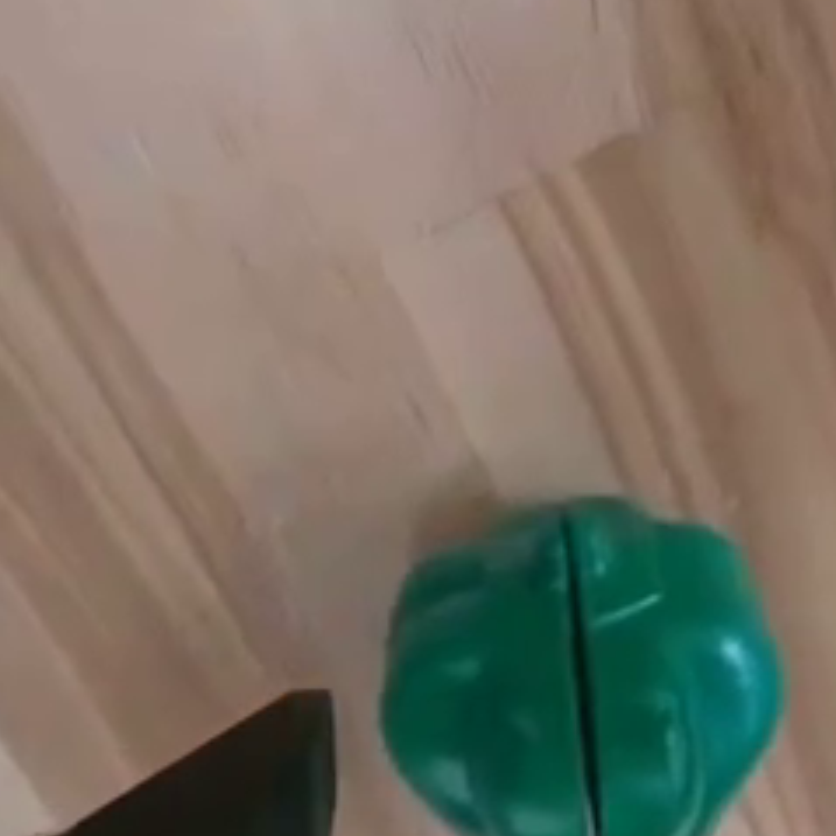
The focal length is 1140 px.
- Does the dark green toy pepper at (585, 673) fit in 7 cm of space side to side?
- Yes
